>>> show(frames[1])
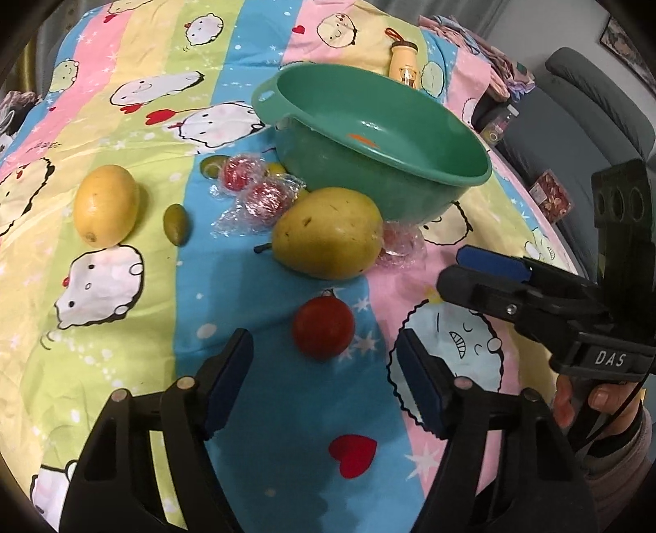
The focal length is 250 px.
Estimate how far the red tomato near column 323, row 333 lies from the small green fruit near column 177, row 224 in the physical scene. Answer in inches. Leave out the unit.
4.5
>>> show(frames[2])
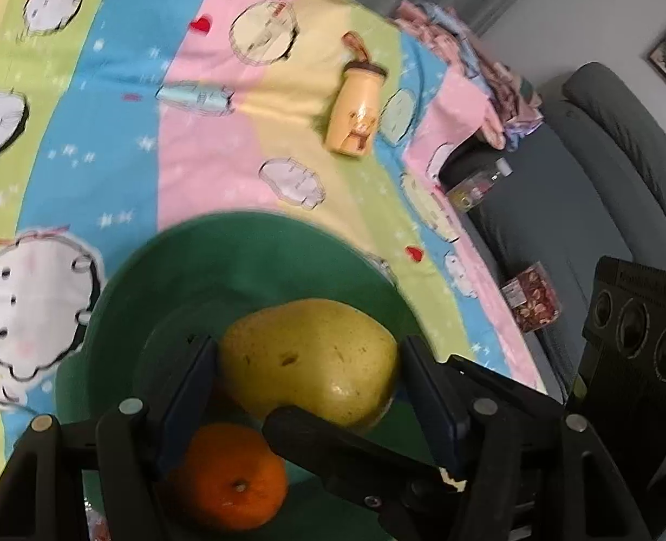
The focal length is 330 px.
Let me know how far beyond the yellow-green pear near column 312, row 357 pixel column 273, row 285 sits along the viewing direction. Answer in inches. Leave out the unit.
5.4
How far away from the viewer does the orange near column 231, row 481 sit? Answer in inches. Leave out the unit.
5.0
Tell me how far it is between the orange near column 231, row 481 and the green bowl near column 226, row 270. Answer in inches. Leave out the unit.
5.1
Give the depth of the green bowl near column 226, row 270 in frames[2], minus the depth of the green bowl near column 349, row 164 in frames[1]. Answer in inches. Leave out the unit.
2.5
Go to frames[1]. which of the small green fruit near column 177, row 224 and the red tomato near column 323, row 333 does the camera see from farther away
small green fruit
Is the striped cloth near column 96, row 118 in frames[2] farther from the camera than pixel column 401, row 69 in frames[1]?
no
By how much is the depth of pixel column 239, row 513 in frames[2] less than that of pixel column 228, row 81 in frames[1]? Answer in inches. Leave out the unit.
6.7
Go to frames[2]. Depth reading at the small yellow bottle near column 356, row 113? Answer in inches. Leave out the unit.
16.5
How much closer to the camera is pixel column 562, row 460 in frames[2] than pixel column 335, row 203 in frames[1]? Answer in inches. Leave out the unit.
2.8
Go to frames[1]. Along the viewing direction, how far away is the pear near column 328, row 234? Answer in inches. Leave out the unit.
5.0
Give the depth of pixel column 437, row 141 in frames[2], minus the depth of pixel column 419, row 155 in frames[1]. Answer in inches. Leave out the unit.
14.3
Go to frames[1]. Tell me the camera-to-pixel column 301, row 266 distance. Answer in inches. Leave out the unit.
5.5
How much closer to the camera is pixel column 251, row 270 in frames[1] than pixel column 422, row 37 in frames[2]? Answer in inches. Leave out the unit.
15.7
